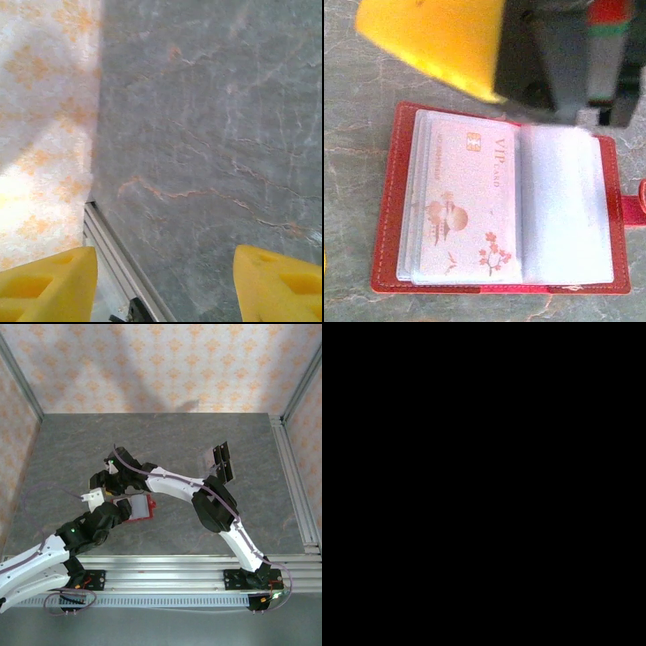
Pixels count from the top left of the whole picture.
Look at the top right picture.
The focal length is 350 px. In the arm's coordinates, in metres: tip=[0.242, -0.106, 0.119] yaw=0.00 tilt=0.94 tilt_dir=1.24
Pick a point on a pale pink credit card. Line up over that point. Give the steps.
Pale pink credit card: at (471, 203)
Going straight down, the gripper lands at: (420, 251)
Error right in the picture ≈ 0.027 m
Error up in the picture ≈ 0.026 m
Picture right, in the arm's axes = (cos(yaw), sin(yaw)) = (cos(0.00), sin(0.00)) = (1.000, 0.000)
Picture up, in the arm's axes = (-sin(yaw), cos(yaw)) = (0.000, 1.000)
Move = error right · picture right + error up · picture up = 0.027 · (1.000, 0.000) + 0.026 · (0.000, 1.000) = (0.027, 0.026) m
Target = tip + move = (0.242, -0.106) + (0.027, 0.026) = (0.269, -0.080) m
Distance to move = √(0.027² + 0.026²) = 0.037 m
Lined up before the move (within 0.02 m)? 0.037 ≥ 0.02, so no
